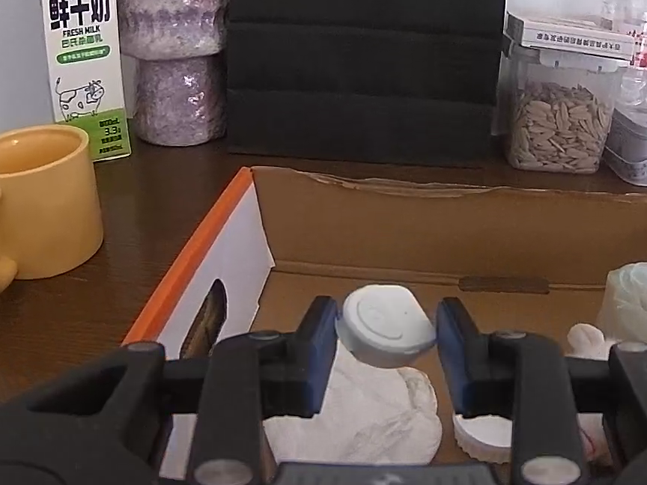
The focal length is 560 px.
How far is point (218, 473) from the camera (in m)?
0.059
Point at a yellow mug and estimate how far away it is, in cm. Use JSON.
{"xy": [28, 218], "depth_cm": 29.2}
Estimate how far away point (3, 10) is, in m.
0.582
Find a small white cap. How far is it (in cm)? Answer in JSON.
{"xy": [382, 327], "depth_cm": 13.7}
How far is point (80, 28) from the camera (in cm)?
43.5
